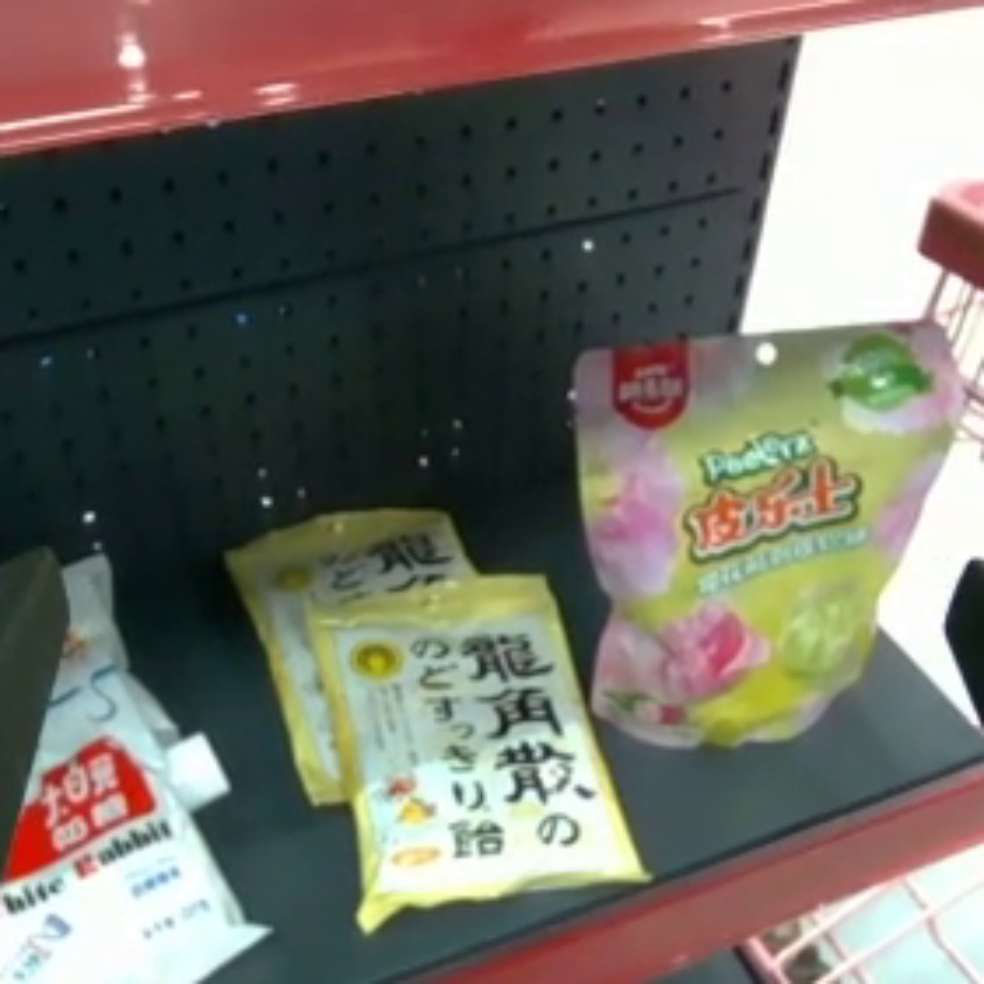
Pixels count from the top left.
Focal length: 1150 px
Give me the depth of the pink-green bag at pixel (765,523). (Unit: millimeters) -> 517
How wide is the pink-green bag at pixel (765,523), so I know how far to open the claw? (Unit: millimeters) -> 157
Estimate how far from the lens the white bag at pixel (68,887) is. (Unit: millimeters) -> 491
